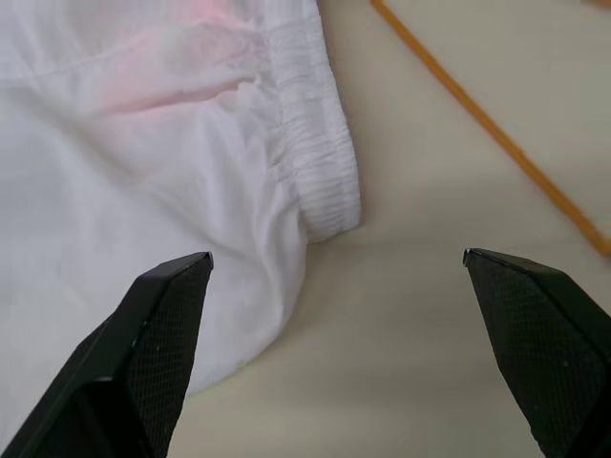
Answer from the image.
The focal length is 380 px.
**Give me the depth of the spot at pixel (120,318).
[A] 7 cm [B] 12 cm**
A

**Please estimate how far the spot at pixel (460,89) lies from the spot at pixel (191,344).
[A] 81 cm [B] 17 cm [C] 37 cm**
B

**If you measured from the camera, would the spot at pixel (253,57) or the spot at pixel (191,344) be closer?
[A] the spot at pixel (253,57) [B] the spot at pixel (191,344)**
B

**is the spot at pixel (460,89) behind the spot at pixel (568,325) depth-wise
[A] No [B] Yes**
B

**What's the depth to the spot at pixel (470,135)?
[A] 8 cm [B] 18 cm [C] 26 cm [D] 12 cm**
B

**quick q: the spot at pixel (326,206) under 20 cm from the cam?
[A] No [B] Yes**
B

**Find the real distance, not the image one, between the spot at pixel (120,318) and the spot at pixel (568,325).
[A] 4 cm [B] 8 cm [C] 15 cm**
B

